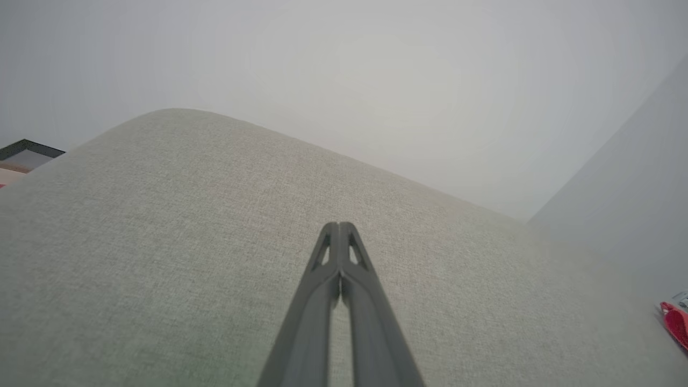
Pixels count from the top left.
Q1. Tell me if pixel (63, 370) is beyond 76mm from the camera.
A1. yep

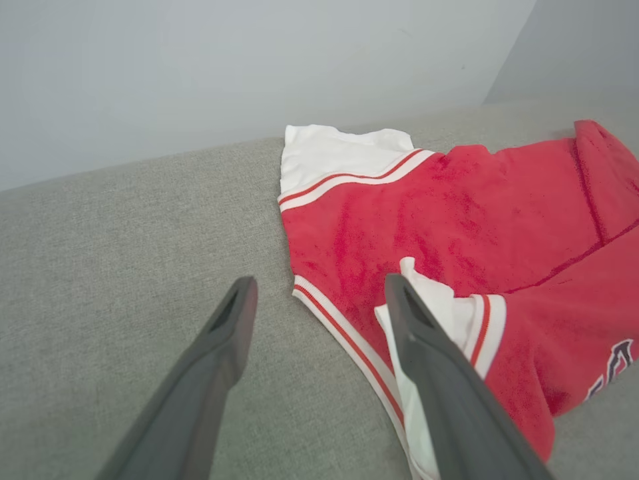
Q2. Tell me if pixel (102, 416) is beyond 400mm from the camera.
A2. nope

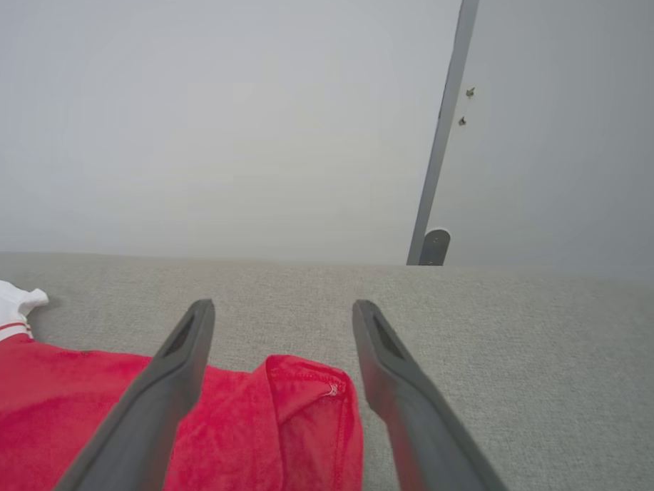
Q3. Tell me if pixel (112, 432) is beyond 40mm from the camera.
A3. yep

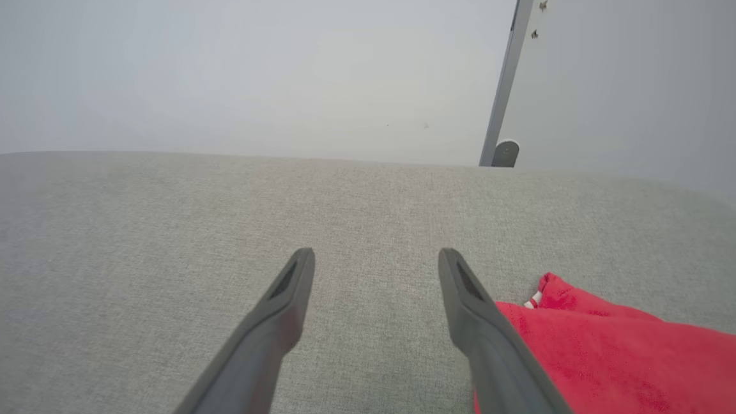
Q4. Tell me if pixel (365, 99) is beyond 1000mm from the camera.
A4. nope

